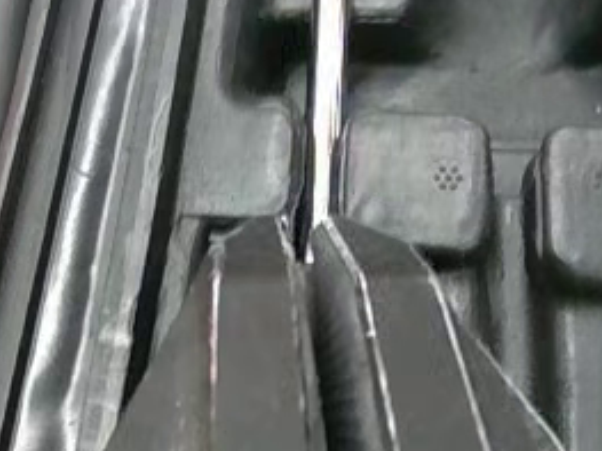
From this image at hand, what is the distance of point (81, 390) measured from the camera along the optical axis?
3.69 inches

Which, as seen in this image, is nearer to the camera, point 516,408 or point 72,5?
point 516,408

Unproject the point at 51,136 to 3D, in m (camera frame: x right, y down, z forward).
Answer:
(-0.029, -0.011, 0.106)

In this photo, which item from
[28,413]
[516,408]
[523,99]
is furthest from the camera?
[523,99]

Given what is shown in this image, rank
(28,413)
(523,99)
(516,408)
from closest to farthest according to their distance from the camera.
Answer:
1. (516,408)
2. (28,413)
3. (523,99)

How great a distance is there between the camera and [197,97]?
11.3 cm

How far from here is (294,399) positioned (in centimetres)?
6.5

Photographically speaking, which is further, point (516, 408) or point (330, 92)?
point (330, 92)

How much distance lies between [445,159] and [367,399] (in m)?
0.047

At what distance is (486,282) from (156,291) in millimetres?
39

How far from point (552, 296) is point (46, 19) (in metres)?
0.069

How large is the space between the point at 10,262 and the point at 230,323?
0.038 meters

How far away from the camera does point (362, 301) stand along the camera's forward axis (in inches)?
2.89

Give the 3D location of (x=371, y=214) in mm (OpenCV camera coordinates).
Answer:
(8, -1, 105)

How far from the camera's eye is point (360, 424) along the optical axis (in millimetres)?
65

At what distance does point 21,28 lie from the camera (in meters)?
0.113

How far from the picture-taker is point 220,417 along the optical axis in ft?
0.210

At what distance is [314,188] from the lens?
111mm

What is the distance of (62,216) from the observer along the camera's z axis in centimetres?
10.2

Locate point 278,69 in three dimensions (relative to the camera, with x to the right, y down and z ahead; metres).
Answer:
(-0.003, -0.022, 0.127)
